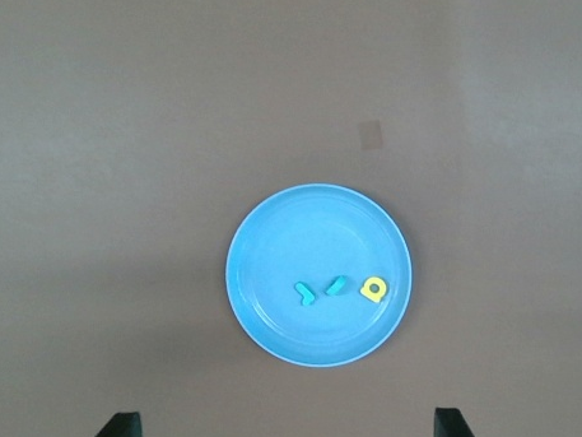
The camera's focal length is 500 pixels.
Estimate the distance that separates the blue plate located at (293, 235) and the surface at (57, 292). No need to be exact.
Estimated: 11 inches.
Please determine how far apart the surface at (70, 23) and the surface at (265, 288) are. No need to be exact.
roughly 14 inches
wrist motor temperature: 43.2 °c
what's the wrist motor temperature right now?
the wrist motor is at 43.2 °c.
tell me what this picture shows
a round blue plate with two small teal pieces and a yellow letter-like piece on it, sitting on a plain brownish-grey surface, with dark gripper tips at the bottom edge.
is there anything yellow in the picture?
yes, there is
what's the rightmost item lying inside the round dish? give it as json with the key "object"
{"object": "yellow letter-like piece"}
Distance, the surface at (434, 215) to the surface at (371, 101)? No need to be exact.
It's about 6 inches.
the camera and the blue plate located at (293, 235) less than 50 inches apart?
Yes
